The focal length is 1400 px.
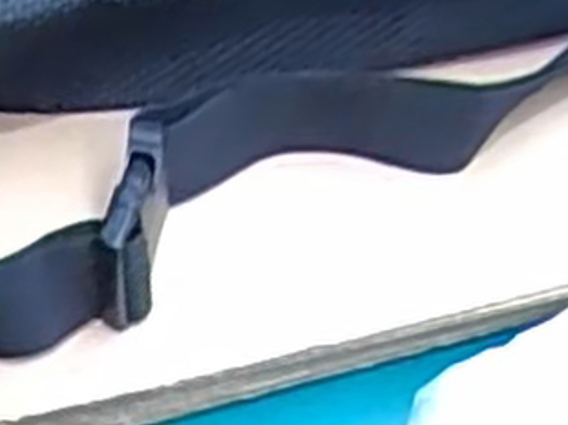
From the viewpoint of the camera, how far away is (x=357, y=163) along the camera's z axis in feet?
1.536

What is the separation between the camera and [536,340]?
0.411 meters

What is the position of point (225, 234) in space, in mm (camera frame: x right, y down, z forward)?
(-19, 7, 459)

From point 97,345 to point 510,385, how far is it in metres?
0.122

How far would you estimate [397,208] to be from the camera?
1.523ft

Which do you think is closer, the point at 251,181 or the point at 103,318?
the point at 103,318

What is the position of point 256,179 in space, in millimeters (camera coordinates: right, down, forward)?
(-9, -11, 462)

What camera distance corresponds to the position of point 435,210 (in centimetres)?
46.4

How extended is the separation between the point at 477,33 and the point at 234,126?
10.3 centimetres

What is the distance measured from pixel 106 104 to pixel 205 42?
4.6 centimetres

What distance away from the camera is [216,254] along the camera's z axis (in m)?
0.459

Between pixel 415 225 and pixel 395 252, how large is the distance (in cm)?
1.1

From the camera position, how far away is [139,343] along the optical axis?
42.6 centimetres

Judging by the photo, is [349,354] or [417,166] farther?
[417,166]

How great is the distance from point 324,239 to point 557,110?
9.7 centimetres

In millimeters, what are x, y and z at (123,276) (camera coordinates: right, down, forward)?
(-46, 18, 403)

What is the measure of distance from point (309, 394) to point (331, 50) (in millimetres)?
118

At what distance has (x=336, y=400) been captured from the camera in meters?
0.440

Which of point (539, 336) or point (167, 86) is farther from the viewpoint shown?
point (167, 86)

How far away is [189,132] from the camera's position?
17.02 inches

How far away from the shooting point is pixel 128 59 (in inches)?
17.67
